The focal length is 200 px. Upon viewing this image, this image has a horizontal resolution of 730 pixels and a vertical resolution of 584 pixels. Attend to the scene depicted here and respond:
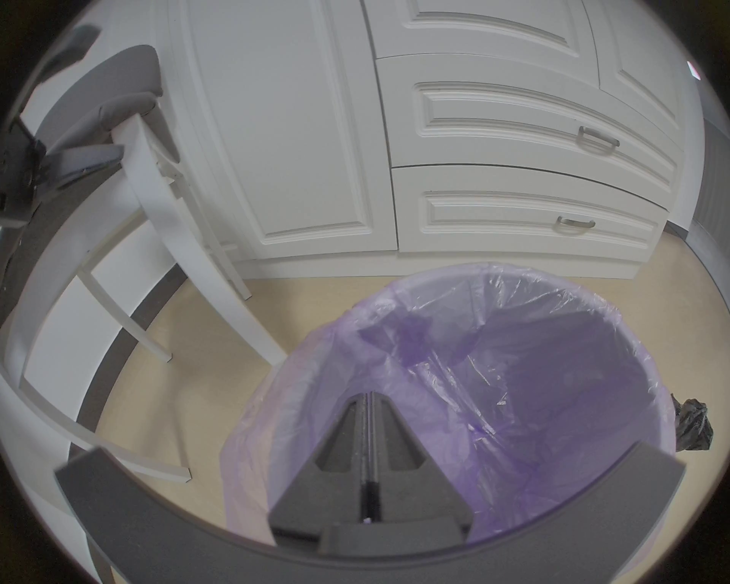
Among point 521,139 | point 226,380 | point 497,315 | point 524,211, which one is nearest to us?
point 497,315

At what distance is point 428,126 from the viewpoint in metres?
0.248

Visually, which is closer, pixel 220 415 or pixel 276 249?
pixel 220 415

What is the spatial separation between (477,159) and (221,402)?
674 mm

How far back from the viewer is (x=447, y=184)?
310mm

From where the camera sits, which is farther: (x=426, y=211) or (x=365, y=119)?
(x=426, y=211)

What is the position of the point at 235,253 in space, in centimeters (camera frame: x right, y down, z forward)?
(-39.4, -12.0, 52.8)

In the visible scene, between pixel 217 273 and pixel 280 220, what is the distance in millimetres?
309

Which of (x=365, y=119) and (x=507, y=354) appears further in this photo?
(x=365, y=119)

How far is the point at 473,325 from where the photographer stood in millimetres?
135

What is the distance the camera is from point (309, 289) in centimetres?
52.8

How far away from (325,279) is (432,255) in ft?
0.953

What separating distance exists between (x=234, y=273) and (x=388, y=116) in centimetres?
52.7

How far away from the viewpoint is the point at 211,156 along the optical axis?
1.041 feet

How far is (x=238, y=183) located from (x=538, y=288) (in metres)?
0.537

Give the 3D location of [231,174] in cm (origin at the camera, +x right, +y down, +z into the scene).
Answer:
(-29.9, -26.4, 34.9)

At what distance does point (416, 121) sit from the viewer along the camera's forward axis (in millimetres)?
245

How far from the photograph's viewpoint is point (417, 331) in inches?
5.07

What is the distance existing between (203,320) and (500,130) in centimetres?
86.4

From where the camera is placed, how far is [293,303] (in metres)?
0.499

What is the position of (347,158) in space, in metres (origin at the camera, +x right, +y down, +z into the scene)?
(-0.031, -0.237, 0.309)

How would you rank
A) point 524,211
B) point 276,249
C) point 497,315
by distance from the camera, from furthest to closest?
point 276,249, point 524,211, point 497,315

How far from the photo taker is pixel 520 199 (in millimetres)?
291
